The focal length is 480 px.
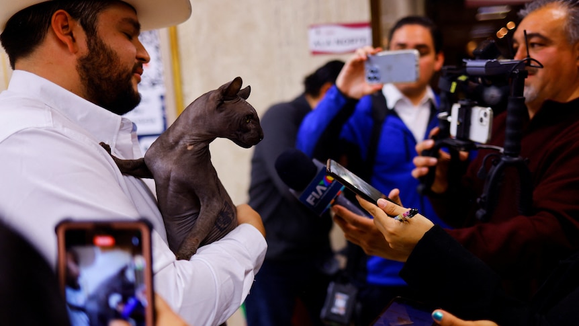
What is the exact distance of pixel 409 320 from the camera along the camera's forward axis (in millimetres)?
1027

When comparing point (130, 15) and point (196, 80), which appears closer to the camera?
point (130, 15)

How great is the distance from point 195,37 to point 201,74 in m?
0.21

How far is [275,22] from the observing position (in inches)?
67.7

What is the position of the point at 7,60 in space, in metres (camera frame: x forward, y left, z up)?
(0.97, 0.57, 0.21)

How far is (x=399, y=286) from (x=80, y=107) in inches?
49.7

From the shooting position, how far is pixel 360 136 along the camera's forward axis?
1.96 m

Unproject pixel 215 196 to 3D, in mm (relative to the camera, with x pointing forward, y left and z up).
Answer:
(863, 132, -60)

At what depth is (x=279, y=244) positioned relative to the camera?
1438 mm

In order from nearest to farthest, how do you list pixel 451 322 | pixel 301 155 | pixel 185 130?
pixel 185 130
pixel 451 322
pixel 301 155

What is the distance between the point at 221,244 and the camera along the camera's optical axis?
85cm

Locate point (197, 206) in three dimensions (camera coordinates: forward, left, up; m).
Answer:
(0.85, 0.16, -0.08)

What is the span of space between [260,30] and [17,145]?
1.02 meters

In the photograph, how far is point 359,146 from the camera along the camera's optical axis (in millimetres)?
1938

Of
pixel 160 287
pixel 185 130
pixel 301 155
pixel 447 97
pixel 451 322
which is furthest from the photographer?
pixel 447 97

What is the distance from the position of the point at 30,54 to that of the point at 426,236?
2.76ft

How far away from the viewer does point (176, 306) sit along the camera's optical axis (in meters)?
0.70

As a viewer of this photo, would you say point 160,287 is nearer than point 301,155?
Yes

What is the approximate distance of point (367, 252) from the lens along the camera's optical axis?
4.57 feet

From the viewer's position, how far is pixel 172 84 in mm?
1434

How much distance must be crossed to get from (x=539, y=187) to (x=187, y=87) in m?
0.97

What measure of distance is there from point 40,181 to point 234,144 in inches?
16.2

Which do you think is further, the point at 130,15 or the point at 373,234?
the point at 373,234
